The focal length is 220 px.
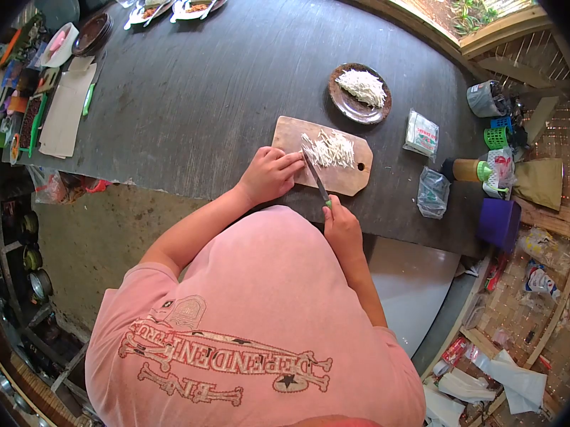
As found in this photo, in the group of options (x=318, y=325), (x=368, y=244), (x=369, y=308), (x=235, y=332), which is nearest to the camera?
(x=235, y=332)

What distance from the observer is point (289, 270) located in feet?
1.044

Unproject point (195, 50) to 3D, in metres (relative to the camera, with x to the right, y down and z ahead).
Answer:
(-0.255, -0.477, 0.464)

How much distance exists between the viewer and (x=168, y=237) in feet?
1.290

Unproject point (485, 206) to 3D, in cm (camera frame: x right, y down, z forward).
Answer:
(86.4, -4.2, 63.8)

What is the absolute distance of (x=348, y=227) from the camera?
45.9 centimetres

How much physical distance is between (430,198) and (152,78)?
0.927m

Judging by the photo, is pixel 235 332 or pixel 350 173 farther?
pixel 350 173

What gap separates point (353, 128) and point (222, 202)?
39.5cm

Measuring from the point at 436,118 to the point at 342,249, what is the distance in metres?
0.587

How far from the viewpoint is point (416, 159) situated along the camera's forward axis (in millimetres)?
588

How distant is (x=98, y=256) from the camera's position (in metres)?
1.547

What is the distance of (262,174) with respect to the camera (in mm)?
478

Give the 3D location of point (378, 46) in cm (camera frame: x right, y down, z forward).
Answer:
(30.9, -55.3, 51.1)

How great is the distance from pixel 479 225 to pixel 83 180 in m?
2.585

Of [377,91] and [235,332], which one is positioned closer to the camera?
[235,332]

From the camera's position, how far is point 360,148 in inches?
21.47

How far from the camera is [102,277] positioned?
149.3 cm

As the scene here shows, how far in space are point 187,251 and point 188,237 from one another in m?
0.030

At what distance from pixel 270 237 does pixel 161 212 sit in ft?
4.816

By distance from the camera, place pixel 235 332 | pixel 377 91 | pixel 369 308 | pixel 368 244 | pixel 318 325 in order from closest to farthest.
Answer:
1. pixel 235 332
2. pixel 318 325
3. pixel 369 308
4. pixel 377 91
5. pixel 368 244

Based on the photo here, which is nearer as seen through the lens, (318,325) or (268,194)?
(318,325)

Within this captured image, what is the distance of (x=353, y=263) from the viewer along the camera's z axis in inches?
17.89
